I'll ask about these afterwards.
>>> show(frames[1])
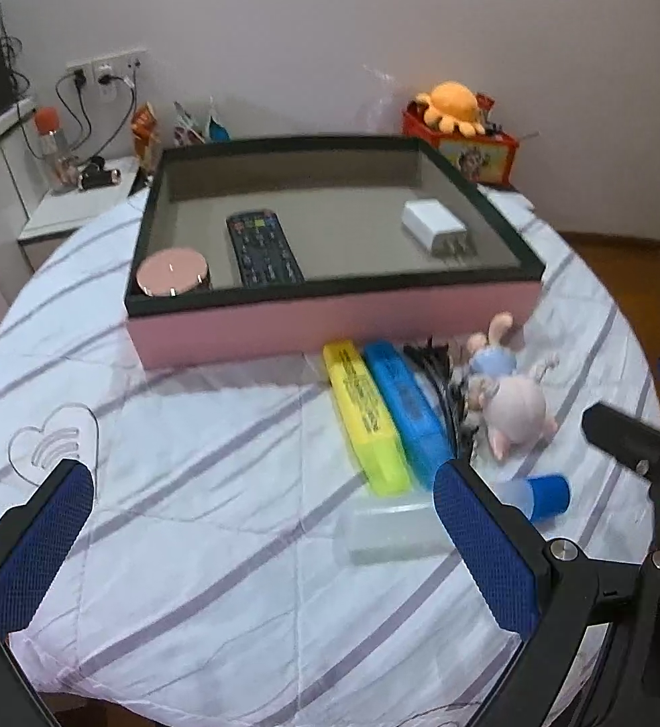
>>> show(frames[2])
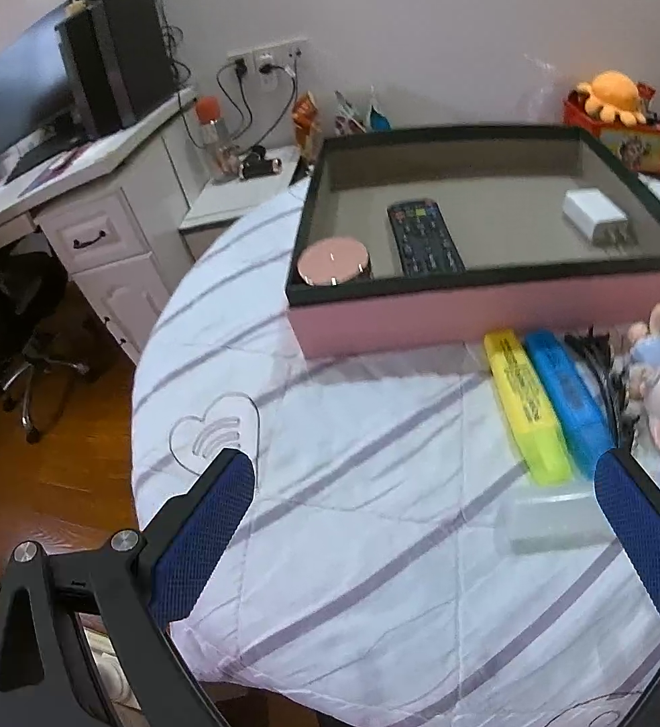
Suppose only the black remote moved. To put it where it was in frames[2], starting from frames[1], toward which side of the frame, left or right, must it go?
right

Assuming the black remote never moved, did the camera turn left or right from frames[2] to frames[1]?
right

